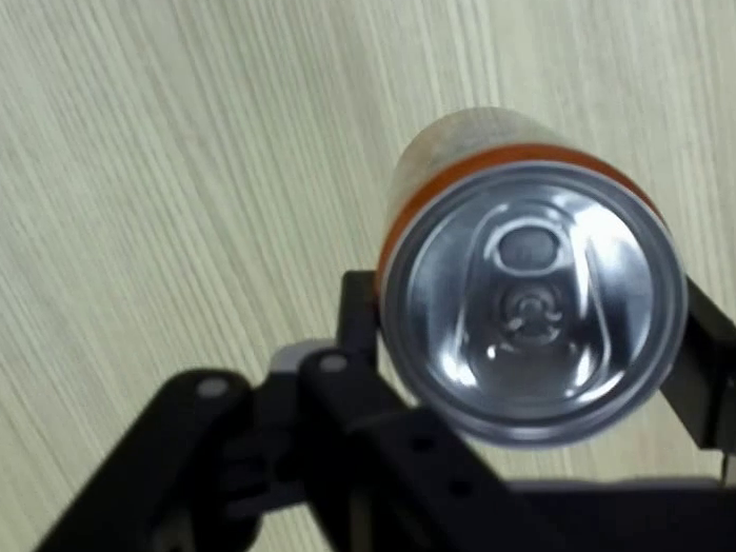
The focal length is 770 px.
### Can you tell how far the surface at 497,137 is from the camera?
0.154m

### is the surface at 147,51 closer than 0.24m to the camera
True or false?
false

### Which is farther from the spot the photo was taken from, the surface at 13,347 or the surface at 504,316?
the surface at 13,347

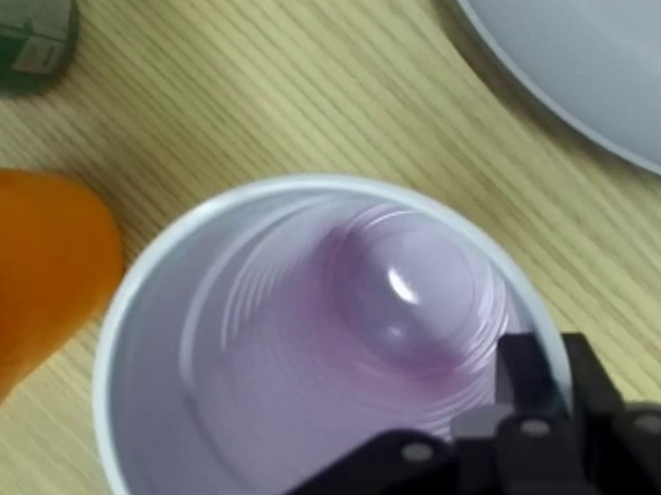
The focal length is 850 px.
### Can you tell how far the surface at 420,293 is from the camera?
0.270m

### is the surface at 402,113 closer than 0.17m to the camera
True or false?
false

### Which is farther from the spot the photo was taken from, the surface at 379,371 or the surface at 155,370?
the surface at 379,371

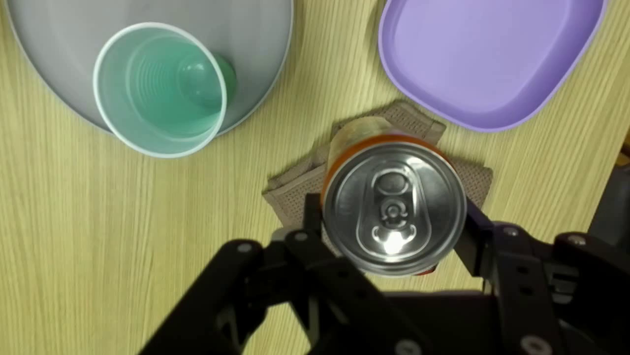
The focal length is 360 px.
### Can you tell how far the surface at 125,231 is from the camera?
0.420m

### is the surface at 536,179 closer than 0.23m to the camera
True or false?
false

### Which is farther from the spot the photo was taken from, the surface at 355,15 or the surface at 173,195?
the surface at 173,195

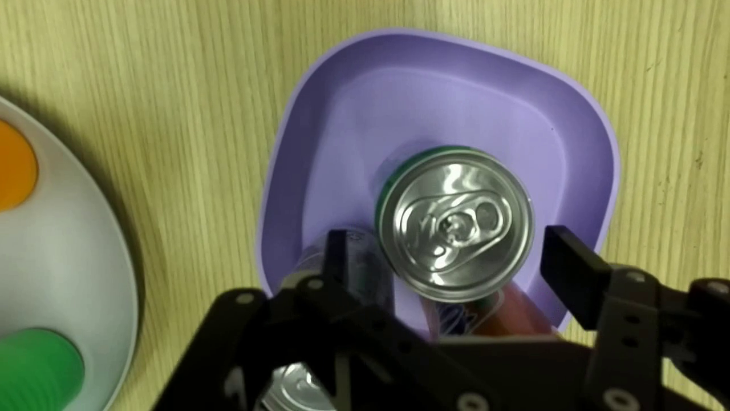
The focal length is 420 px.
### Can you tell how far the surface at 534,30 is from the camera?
0.239m

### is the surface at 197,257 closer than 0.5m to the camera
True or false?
true

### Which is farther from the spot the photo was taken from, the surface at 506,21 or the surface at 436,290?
the surface at 506,21

